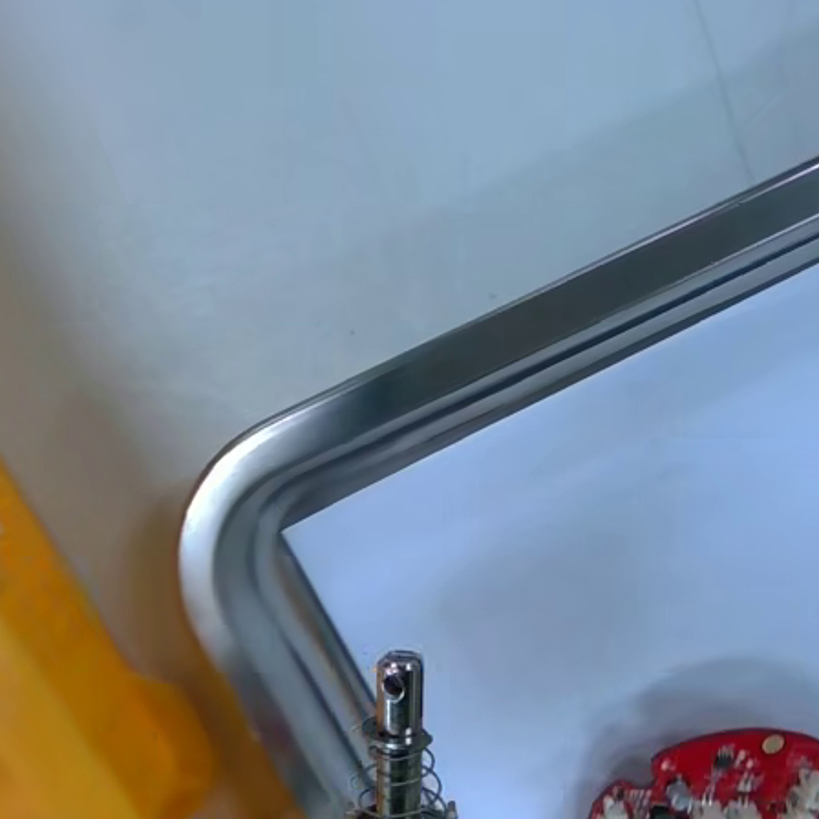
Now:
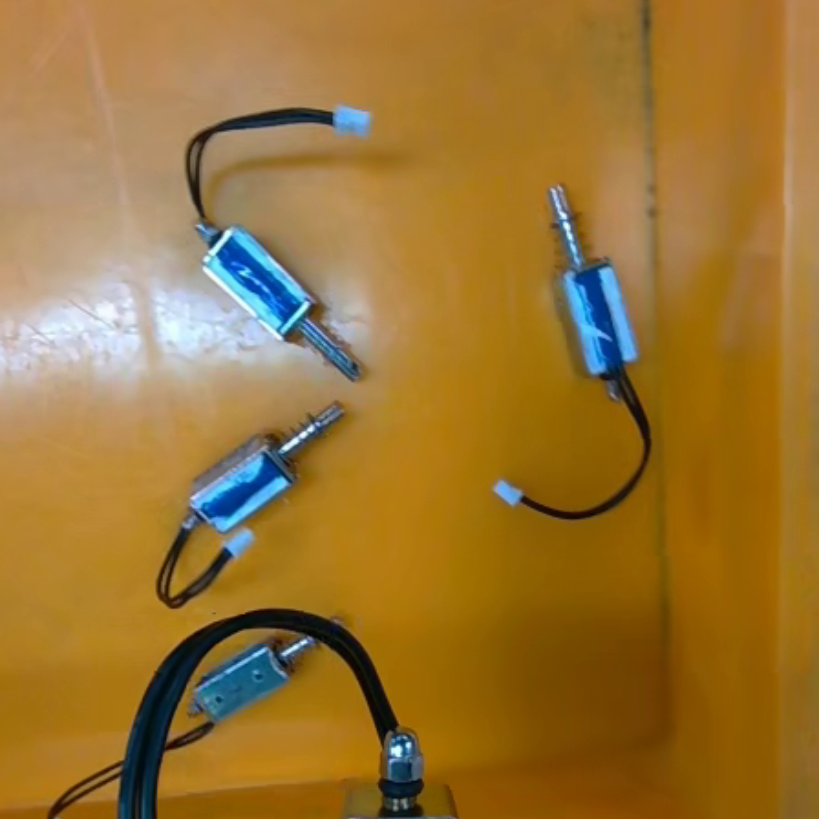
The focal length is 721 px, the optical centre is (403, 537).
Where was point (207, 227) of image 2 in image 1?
out of view
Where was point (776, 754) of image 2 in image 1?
[27, 794]
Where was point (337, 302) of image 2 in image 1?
out of view
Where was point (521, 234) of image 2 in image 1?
out of view
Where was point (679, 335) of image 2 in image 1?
out of view
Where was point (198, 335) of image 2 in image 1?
out of view
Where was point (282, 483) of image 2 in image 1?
out of view
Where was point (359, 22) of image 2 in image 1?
out of view
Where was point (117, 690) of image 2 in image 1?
out of view
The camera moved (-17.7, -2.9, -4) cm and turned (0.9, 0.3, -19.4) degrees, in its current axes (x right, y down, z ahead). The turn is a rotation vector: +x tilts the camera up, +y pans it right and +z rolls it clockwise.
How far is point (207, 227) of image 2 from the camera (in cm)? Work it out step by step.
Match in image 1: out of view, so can't triangulate
Depth ≈ 19.9 cm
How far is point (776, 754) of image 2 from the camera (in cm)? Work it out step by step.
Match in image 1: (27, 794)
Lens distortion: small
Without the rotation = (27, 794) rotated by (-0.9, -0.3, 19.4) degrees = (-46, 666)
Parallax in x = -46 - 776 = -822 px
Pixels from centre = -46 - 403 = -449 px
Depth = (focal length * move right - pixels from centre * move ahead) / parallax = (721 * (-17.7) - (-449) * (-4)) / (-822) = (-12761.7 - 1796) / (-822) = -14557.7 / (-822) = 17.7 cm
